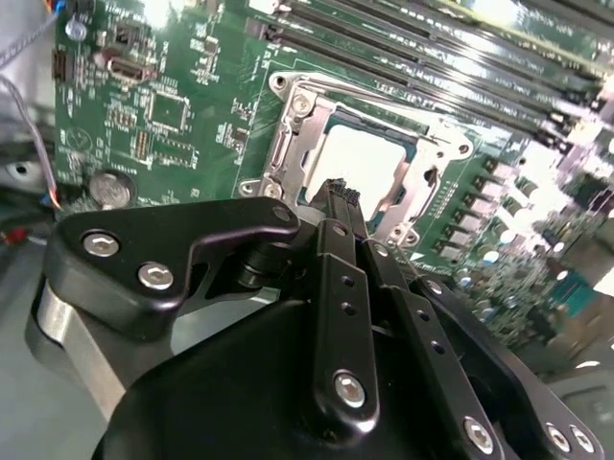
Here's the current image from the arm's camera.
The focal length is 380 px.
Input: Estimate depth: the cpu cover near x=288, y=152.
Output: 0.181 m.
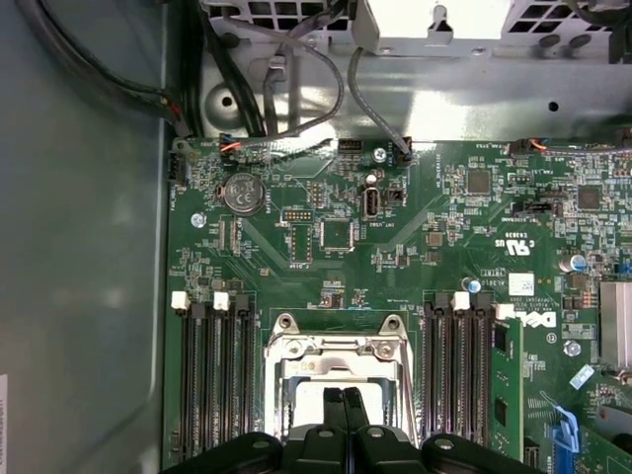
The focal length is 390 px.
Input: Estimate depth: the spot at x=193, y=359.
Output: 0.197 m.
